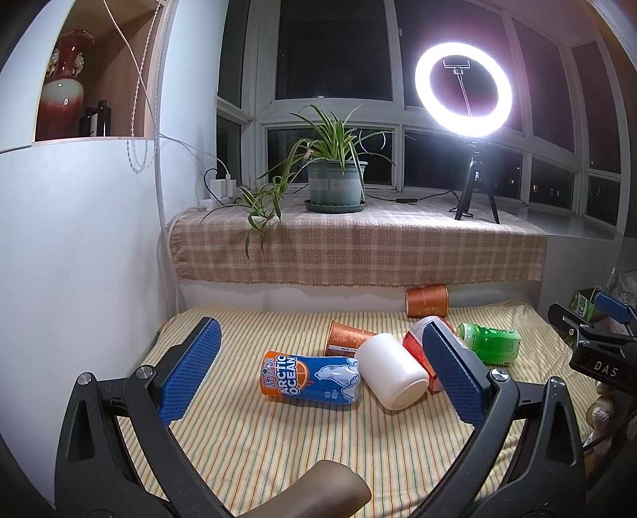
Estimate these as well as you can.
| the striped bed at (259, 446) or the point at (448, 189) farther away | the point at (448, 189) |
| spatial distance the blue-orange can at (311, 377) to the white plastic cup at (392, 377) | 100 mm |
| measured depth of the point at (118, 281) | 334 mm |
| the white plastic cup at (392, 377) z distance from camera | 261 mm |
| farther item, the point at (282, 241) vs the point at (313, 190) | the point at (313, 190) |
